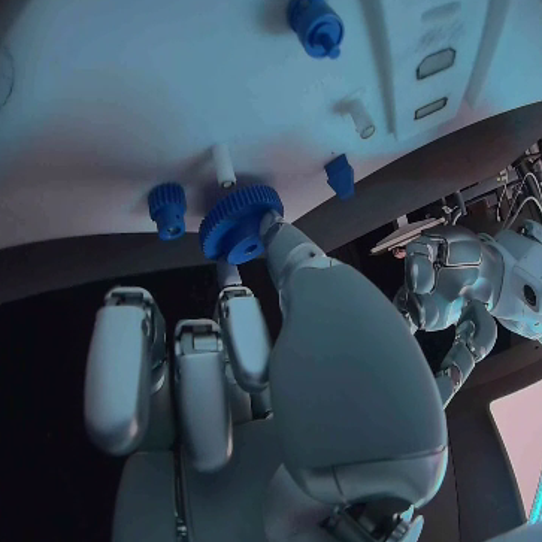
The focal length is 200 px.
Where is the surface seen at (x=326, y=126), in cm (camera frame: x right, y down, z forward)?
(3.1, -6.8, 10.4)

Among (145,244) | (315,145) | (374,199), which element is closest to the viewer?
(315,145)

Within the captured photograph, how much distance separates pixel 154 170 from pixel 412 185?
328mm

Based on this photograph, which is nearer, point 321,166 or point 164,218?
point 164,218

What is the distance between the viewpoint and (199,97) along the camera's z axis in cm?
6.6

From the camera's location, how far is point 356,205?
26.9 centimetres

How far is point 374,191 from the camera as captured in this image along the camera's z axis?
237 millimetres

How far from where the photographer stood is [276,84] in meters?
0.07

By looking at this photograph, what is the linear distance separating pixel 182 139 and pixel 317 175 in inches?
4.28

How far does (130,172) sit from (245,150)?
2.35 inches

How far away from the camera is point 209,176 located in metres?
0.11

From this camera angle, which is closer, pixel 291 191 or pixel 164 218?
pixel 164 218

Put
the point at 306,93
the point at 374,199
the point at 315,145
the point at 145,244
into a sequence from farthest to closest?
1. the point at 374,199
2. the point at 145,244
3. the point at 315,145
4. the point at 306,93

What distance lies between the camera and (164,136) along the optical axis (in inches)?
2.91

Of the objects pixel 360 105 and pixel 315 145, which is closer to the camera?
pixel 360 105

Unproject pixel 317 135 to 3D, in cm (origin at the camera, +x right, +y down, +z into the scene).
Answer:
(2.7, -6.6, 11.0)

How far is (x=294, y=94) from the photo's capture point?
3.13 inches

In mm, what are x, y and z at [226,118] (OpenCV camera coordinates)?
(-20, -55, 80)

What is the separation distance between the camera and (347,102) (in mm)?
90

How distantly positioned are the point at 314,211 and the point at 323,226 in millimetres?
84

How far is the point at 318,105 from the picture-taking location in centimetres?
8.9

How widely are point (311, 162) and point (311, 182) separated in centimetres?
3.0

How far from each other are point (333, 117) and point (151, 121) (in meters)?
0.09
